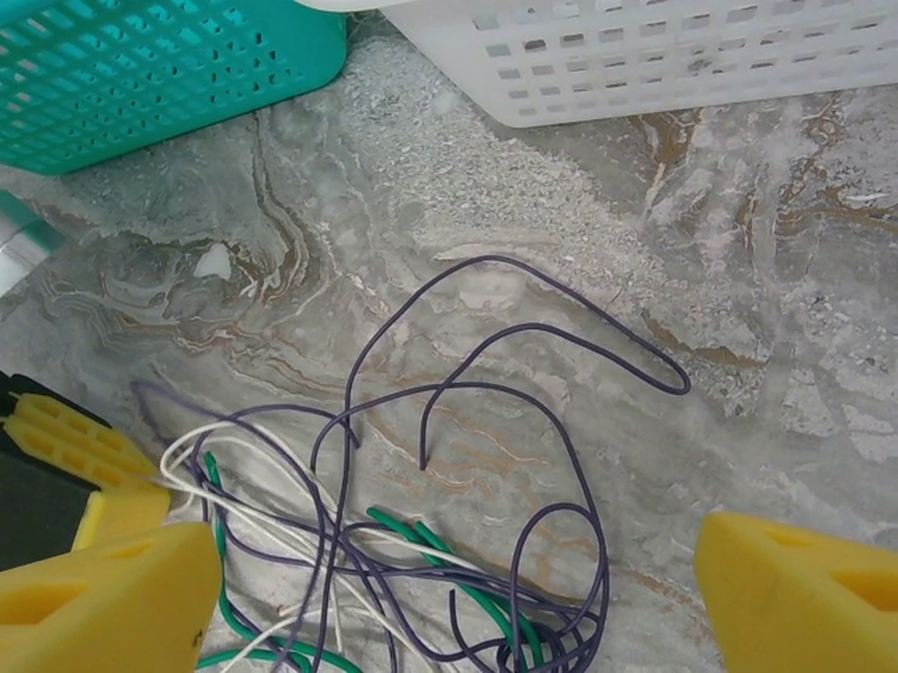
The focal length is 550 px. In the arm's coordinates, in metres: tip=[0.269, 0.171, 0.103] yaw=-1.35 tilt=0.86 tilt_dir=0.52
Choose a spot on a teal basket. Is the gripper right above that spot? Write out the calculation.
Teal basket: pixel (104, 77)
Going straight down, the gripper lands at: (547, 543)
Error right in the image ≈ -0.157 m
Error up in the image ≈ 0.183 m
Image right, in the arm's axes = (cos(yaw), sin(yaw)) = (cos(-1.35), sin(-1.35)) = (0.219, -0.976)
Image up, in the arm's axes = (-sin(yaw), cos(yaw)) = (0.976, 0.219)
Move = error right × image right + error up × image up = -0.157 × (0.219, -0.976) + 0.183 × (0.976, 0.219) = (0.144, 0.193) m
New position = tip + move = (0.269, 0.171) + (0.144, 0.193) = (0.413, 0.364) m
Length of the move = √(0.144² + 0.193²) = 0.241 m
Lined up (within 0.02 m)? 0.241 ≥ 0.02, so no
